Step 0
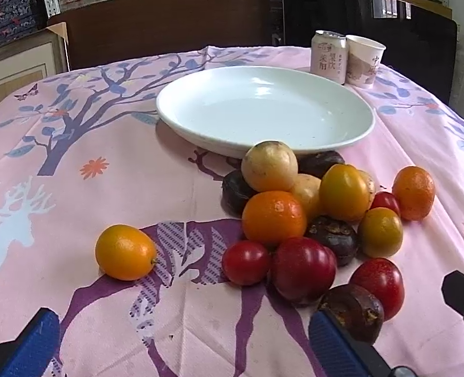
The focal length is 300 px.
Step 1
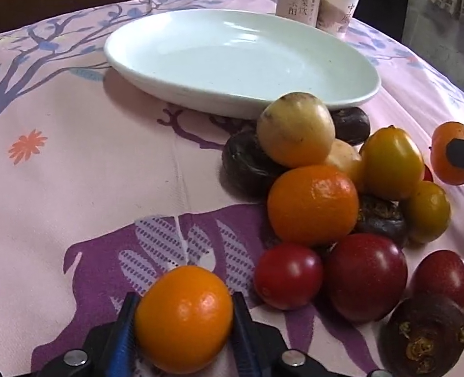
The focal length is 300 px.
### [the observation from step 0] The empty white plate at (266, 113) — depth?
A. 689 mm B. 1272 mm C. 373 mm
C

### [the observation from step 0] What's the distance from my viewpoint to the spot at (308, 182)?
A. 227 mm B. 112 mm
A

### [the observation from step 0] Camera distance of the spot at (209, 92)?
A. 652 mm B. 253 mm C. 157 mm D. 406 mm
D

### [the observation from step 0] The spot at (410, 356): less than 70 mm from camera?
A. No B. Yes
A

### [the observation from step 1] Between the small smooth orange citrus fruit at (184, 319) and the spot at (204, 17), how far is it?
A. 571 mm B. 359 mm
B

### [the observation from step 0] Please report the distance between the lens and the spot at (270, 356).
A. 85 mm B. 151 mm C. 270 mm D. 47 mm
B

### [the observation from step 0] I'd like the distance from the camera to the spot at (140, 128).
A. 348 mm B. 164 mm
A

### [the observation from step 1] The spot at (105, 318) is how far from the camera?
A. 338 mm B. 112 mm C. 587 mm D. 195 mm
B

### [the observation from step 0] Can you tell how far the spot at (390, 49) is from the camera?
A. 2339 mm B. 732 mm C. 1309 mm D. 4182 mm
C

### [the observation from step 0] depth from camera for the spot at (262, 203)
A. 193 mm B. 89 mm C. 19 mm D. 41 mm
A

